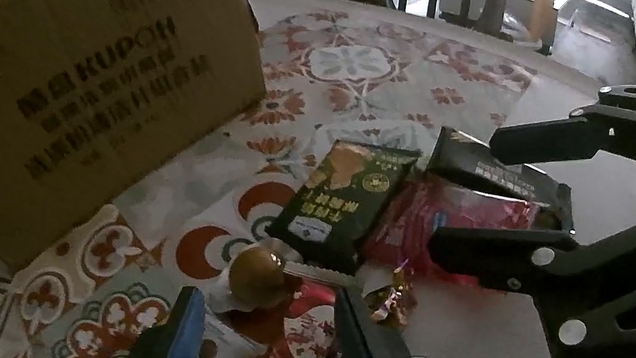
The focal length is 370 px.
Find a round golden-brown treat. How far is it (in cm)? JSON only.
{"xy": [258, 280], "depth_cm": 16.0}
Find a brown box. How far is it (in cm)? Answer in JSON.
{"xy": [72, 85], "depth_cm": 17.7}
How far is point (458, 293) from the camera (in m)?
0.15
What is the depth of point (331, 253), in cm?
16.2
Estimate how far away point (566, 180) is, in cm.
17.5
